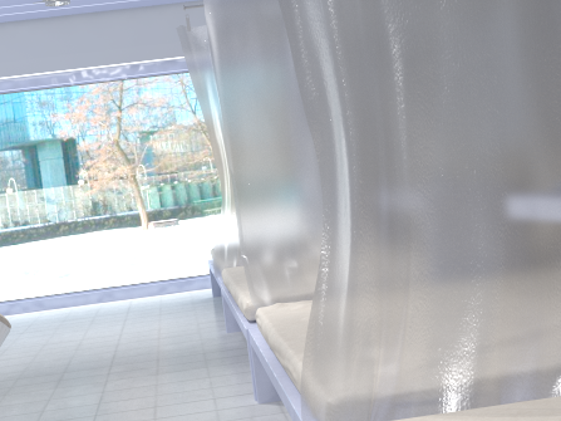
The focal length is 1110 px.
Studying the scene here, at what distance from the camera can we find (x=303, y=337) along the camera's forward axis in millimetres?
3444

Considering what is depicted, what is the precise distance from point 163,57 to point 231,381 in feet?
16.1

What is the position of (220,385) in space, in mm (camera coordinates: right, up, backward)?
(-272, -787, -5005)

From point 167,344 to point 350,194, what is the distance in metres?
4.35

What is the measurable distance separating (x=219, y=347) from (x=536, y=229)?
3.94 meters

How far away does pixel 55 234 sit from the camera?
11138 millimetres

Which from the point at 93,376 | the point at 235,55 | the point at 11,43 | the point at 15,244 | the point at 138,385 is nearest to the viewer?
the point at 235,55

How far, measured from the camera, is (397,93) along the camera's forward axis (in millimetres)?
2359

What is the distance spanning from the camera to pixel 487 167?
235 cm

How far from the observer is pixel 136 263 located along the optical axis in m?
11.2

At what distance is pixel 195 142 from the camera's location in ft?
37.0

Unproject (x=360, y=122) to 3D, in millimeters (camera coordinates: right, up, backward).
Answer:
(165, 181, -2296)

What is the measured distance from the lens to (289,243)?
4553mm

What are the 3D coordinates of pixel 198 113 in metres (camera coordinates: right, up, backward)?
(-0.83, 0.98, -11.26)

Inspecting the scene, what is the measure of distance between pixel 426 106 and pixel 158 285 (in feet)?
24.4

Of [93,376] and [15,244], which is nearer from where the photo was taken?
[93,376]

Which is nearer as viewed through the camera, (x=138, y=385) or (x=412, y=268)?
(x=412, y=268)

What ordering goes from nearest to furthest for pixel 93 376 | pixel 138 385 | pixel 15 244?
pixel 138 385, pixel 93 376, pixel 15 244

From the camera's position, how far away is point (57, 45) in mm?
9361

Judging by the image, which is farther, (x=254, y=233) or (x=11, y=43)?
(x=11, y=43)

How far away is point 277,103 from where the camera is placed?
453 centimetres

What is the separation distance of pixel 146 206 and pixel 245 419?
7.15 m

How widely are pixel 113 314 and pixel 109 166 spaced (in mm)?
2985
